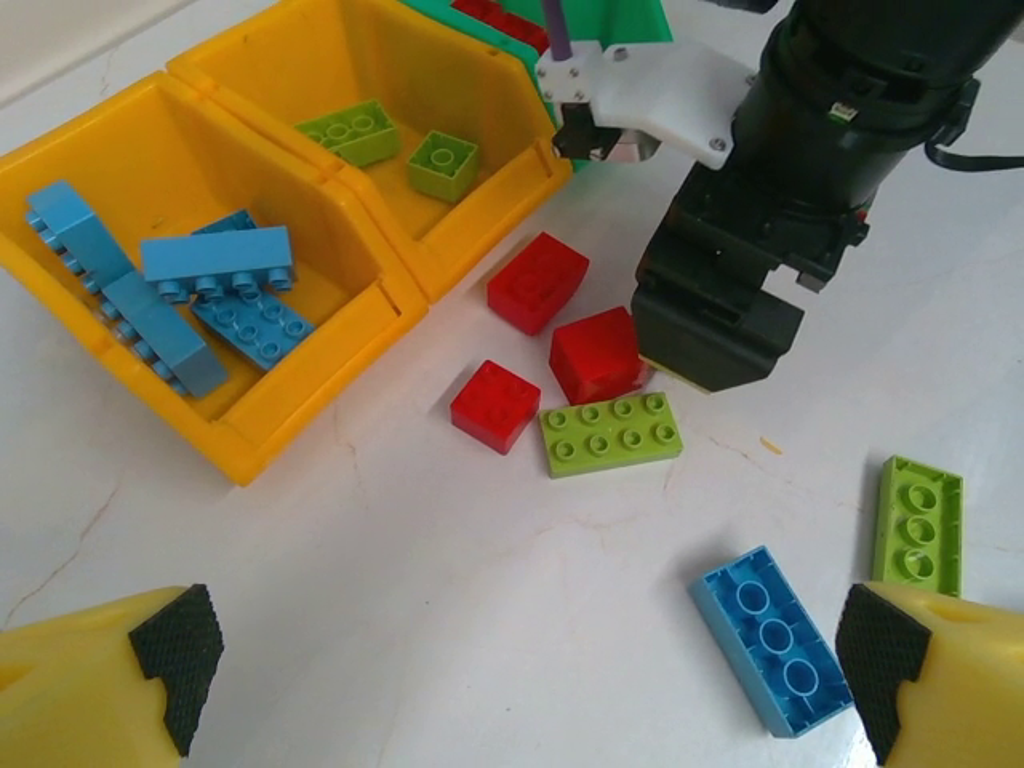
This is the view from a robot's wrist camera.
(1) To slide the blue lego @ (61, 216) toward the blue brick @ (776, 652), which way should I push it, right or left, from the camera's view?
(A) left
(B) right
Solution: (B) right
(2) Which side of the image centre has room free of the blue brick @ (776, 652), left or right?
(A) right
(B) left
Solution: (B) left
(3) In a y-up frame laid over the photo, is the y component of the offset vector from the blue lego @ (61, 216) toward the blue brick @ (776, 652) positive or negative?
(A) positive
(B) negative
Solution: (B) negative
(4) When a scanner sweeps this picture from top to bottom, does it reach the small red brick @ (496, 407) later than the blue lego @ (61, 216)?
(A) yes
(B) no
Solution: (A) yes
(5) Which direction would be a mistaken instruction for sliding from the blue lego @ (61, 216) over to the small red brick @ (496, 407) in this image, left or right?
(A) left
(B) right
Solution: (A) left
(6) Trimming the image from the top edge downward, which of the blue brick @ (776, 652) or the small red brick @ (496, 407) stays visible longer?
(A) the blue brick
(B) the small red brick
Solution: (A) the blue brick
